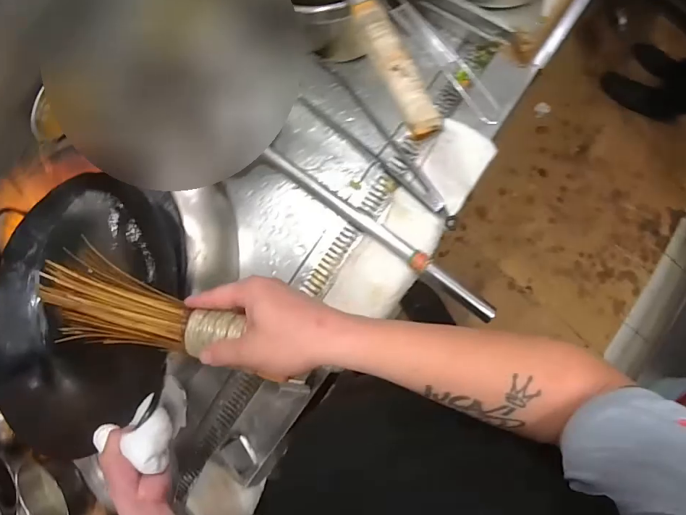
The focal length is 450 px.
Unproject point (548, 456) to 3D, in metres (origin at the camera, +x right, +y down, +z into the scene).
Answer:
(0.155, 0.147, 0.285)

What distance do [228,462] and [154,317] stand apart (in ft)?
1.129

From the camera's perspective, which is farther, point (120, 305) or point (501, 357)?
point (120, 305)

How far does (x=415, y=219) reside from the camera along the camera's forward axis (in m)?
0.667

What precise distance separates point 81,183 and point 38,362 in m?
0.304

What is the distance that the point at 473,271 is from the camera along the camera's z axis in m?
1.314

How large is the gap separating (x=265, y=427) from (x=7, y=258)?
1.799 ft

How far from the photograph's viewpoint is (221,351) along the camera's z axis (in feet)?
1.176

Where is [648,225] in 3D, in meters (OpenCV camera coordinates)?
(1.017, -0.129, 1.230)

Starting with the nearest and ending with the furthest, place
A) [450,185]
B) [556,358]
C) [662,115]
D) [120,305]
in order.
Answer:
1. [556,358]
2. [120,305]
3. [450,185]
4. [662,115]

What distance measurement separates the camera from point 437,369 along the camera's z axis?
33.0 centimetres

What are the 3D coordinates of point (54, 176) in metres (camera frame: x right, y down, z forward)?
(-0.486, -0.147, 0.631)

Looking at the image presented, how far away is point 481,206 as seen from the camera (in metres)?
1.357

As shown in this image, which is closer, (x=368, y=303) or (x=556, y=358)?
(x=556, y=358)

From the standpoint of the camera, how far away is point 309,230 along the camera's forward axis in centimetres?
77.5

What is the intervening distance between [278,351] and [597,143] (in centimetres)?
137.7

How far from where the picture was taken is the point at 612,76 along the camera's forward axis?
48.53 inches

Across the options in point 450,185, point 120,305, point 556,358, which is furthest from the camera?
point 450,185

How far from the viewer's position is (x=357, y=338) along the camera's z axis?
1.106 ft

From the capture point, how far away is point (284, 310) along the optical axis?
1.132 feet

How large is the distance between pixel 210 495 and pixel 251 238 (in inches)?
17.75

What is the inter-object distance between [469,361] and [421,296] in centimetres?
102.9
